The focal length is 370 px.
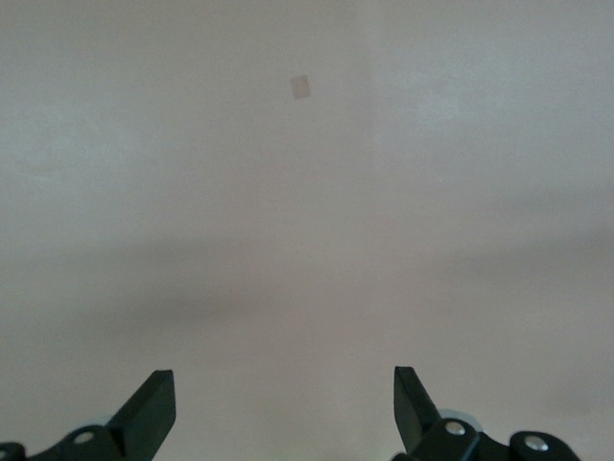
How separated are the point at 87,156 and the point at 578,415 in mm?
897

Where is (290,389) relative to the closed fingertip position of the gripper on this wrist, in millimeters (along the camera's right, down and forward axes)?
(-22, 192, 445)

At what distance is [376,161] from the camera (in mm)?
542

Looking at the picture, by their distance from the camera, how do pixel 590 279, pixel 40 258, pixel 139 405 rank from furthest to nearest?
pixel 590 279
pixel 40 258
pixel 139 405

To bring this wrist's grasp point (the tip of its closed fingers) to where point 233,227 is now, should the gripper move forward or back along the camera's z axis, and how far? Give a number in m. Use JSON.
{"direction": "forward", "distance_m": 0.389}

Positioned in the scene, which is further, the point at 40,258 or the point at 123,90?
the point at 40,258

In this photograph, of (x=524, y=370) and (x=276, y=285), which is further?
(x=524, y=370)

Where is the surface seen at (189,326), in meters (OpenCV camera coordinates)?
(-0.189, 0.143, 0.580)

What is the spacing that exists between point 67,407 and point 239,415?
0.277 meters

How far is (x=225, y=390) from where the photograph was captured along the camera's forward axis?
23.81 inches

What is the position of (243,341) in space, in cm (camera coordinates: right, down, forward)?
(-10.6, 16.9, 58.9)

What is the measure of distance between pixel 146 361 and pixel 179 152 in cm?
33.4

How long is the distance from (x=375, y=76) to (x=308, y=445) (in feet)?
1.967

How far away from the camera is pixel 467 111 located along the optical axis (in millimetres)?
534

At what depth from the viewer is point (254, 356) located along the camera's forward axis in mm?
595

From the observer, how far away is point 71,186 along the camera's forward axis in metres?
0.532

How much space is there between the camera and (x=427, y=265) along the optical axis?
1.891 feet

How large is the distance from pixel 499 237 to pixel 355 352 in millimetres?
289

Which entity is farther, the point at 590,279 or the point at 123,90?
the point at 590,279

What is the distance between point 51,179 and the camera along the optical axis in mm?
528

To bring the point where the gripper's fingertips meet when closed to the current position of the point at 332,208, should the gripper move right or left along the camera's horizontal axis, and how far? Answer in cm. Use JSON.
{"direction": "right", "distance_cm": 4.4}

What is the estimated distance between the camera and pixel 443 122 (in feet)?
1.756

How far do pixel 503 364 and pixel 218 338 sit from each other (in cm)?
47.1

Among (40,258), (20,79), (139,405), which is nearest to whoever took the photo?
(139,405)

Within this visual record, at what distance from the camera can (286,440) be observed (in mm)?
628

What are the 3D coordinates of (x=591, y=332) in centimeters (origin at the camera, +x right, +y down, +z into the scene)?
(46.6, 16.2, 61.0)

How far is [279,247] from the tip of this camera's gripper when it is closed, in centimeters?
40.1
